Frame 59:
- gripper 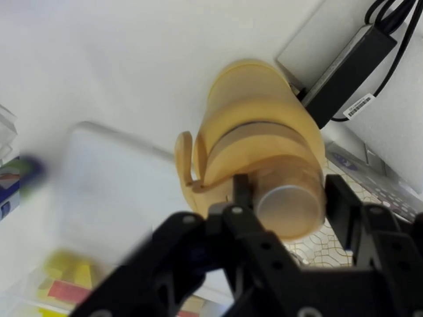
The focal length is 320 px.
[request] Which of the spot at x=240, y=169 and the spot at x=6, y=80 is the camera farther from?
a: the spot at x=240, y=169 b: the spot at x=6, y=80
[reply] b
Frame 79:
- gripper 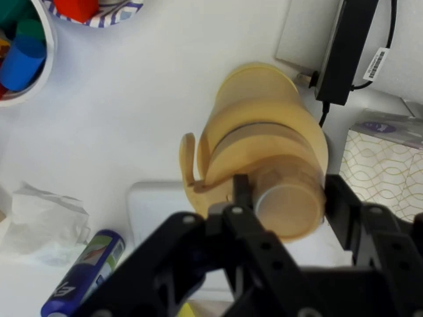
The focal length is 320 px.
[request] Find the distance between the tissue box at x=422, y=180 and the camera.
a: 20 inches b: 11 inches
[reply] b
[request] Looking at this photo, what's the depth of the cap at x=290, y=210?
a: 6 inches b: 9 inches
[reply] a
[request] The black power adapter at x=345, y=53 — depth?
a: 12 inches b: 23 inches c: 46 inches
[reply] a
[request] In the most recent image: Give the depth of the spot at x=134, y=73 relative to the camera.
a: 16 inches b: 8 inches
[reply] a
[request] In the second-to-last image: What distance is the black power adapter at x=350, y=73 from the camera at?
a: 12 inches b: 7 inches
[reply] a
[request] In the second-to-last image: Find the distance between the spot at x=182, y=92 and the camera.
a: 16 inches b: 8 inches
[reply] a
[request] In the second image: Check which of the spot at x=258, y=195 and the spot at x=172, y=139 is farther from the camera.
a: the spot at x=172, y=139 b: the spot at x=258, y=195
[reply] a
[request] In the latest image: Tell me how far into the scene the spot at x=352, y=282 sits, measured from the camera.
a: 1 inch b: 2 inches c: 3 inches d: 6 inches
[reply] c
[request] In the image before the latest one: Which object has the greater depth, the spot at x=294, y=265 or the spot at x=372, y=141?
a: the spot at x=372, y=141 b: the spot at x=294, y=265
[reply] a
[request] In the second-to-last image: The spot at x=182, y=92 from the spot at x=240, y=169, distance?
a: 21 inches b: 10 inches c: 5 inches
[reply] b
